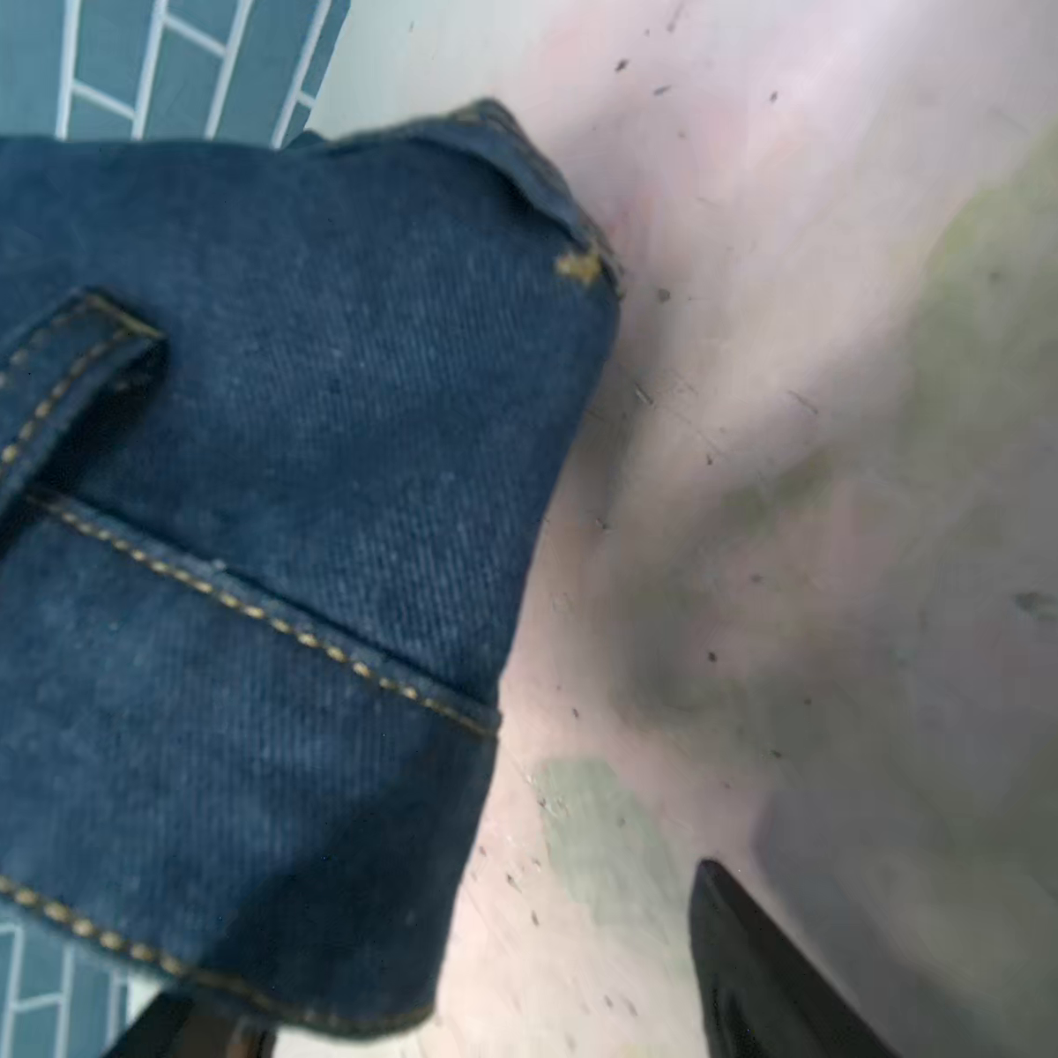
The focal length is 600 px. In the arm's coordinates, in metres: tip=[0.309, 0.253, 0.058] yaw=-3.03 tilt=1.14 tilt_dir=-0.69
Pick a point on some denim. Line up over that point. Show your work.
Denim: pixel (92, 438)
Going straight down, the gripper lands at: (655, 857)
Gap right in the picture ≈ -0.004 m
Gap up in the picture ≈ 0.060 m
Picture right, in the arm's axes = (cos(yaw), sin(yaw)) = (cos(-3.03), sin(-3.03)) = (-0.994, -0.111)
Picture up, in the arm's axes = (-sin(yaw), cos(yaw)) = (0.111, -0.994)
Move = gap right · picture right + gap up · picture up = -0.004 · (-0.994, -0.111) + 0.060 · (0.111, -0.994) = (0.011, -0.059) m
Goal = tip + move = (0.309, 0.253) + (0.011, -0.059) = (0.320, 0.194) m
Length of the move = √(0.011² + (-0.059)²) = 0.060 m
Lined up to begin with (within 0.02 m)? 0.060 ≥ 0.02, so no
